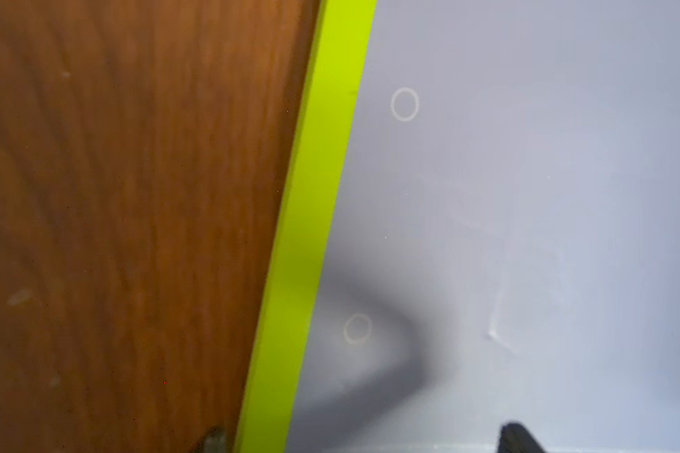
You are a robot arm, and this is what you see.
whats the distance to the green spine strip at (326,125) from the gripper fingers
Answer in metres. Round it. 0.06
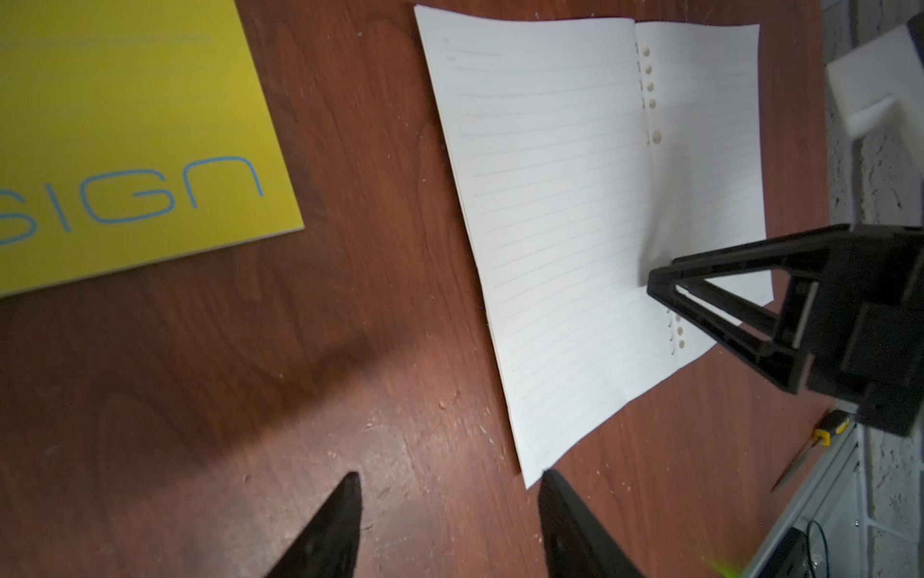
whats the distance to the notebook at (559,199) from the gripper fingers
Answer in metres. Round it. 0.14
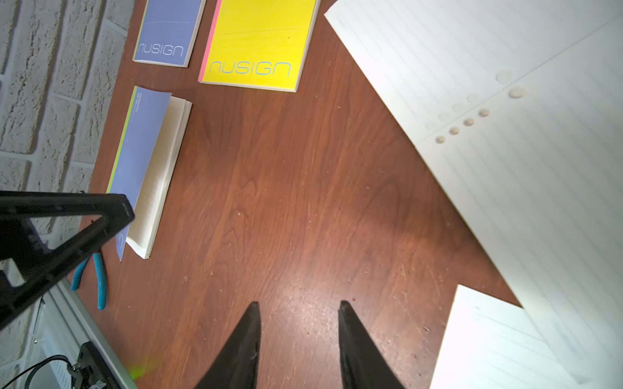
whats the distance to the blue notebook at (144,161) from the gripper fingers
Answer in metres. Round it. 0.32
